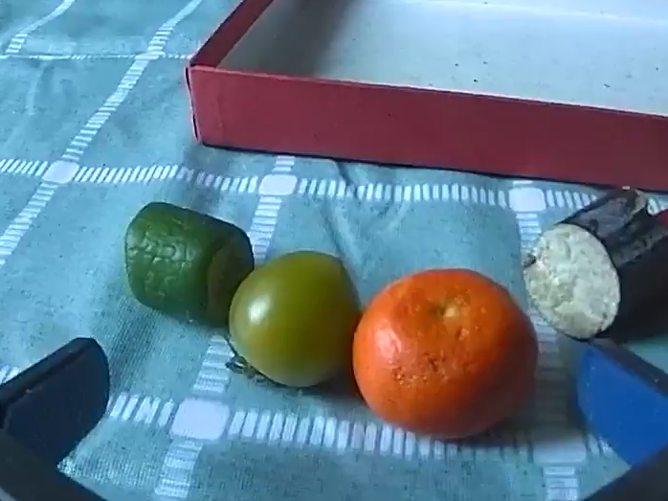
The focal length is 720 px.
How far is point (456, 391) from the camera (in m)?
0.15
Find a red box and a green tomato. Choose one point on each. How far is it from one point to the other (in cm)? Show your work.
Red box: at (533, 64), depth: about 33.8 cm
Green tomato: at (294, 315), depth: about 17.0 cm
Offset in the image plane: about 13.6 cm
Depth offset = 33.8 - 17.0 = 16.8 cm
Distance = sqrt(offset in the image plane^2 + depth offset^2) = sqrt(13.6^2 + 16.8^2) = 21.6 cm
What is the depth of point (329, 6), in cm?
40.5
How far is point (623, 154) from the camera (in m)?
0.24
